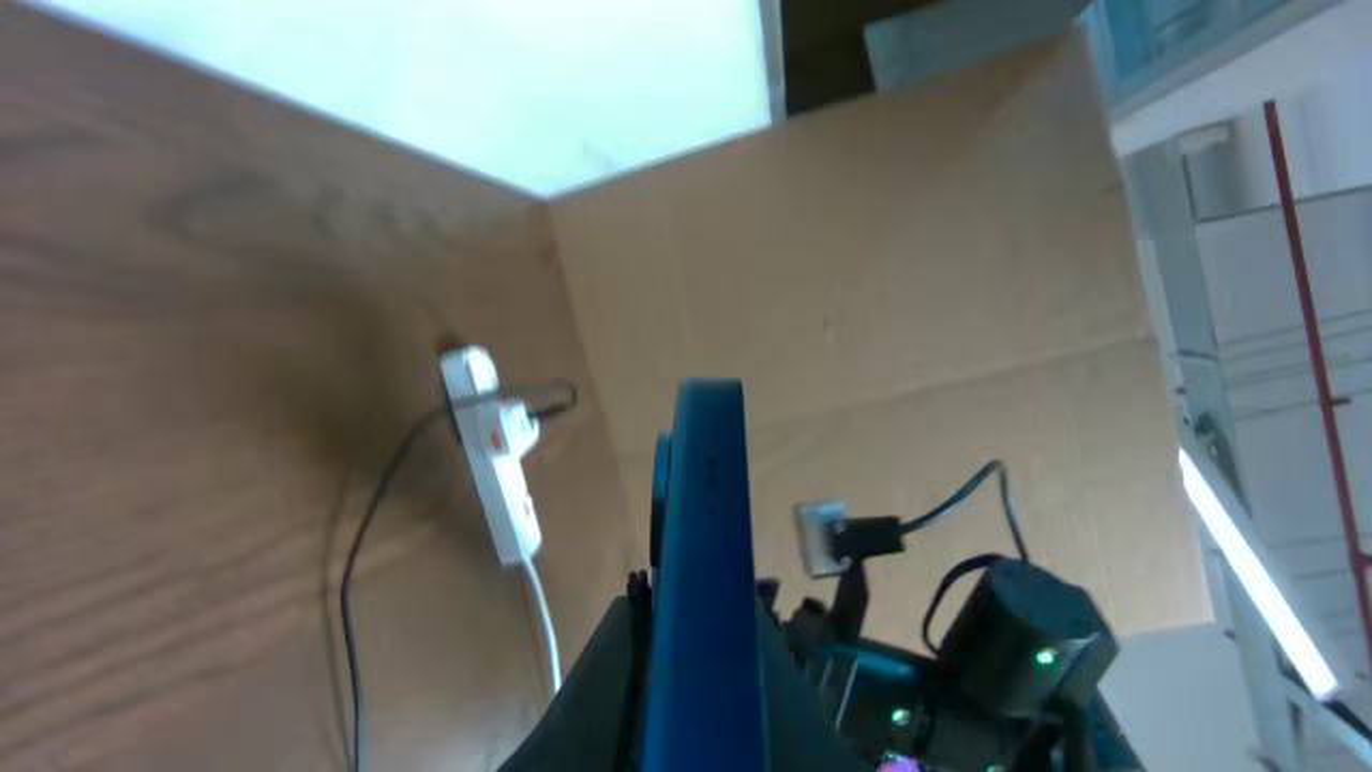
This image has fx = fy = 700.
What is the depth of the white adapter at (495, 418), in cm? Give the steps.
Physical size: about 20.8 cm
Edges: (473, 346), (536, 551)
Size in the image = sqrt((536 - 473)^2 + (551 - 346)^2) = 214 px
Distance from the camera = focal length * physical size / size in the image = 700 * 20.8 / 214 = 68.0 cm
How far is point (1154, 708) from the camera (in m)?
3.131
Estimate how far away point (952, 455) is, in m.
0.961
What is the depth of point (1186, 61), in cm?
213.2
